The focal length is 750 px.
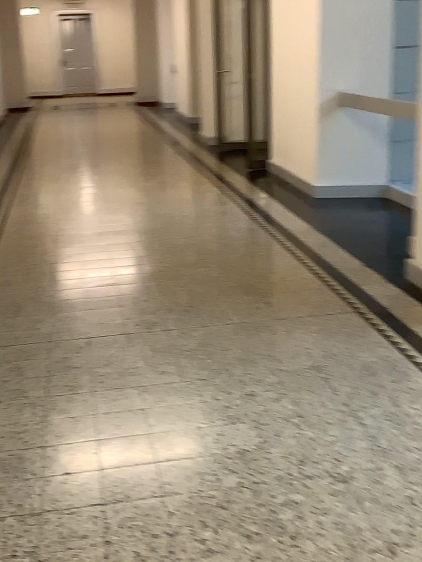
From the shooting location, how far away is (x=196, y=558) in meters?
2.22

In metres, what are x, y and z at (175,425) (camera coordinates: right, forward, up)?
(-0.14, 2.93, -0.55)

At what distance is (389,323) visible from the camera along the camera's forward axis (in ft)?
12.7

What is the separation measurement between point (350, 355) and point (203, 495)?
1.26 meters

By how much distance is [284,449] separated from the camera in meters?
2.75

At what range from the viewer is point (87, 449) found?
2775 mm

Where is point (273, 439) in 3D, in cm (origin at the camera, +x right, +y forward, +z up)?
(23, 282, -58)

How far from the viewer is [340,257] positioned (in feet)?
16.3

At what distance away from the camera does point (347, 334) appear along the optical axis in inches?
148

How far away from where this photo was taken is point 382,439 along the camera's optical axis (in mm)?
2807

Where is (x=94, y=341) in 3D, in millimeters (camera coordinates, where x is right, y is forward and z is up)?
(-577, 3732, -299)

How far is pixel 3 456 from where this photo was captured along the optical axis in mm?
2734

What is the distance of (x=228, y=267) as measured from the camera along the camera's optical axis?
4.83 meters
